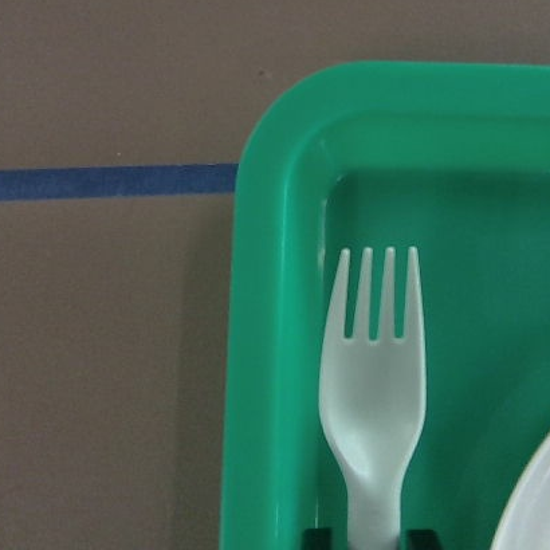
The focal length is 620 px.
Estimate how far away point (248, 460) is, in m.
0.160
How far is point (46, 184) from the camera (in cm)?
20.9
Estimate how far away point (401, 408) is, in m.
0.155
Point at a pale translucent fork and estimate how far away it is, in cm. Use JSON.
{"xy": [372, 378], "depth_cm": 15.9}
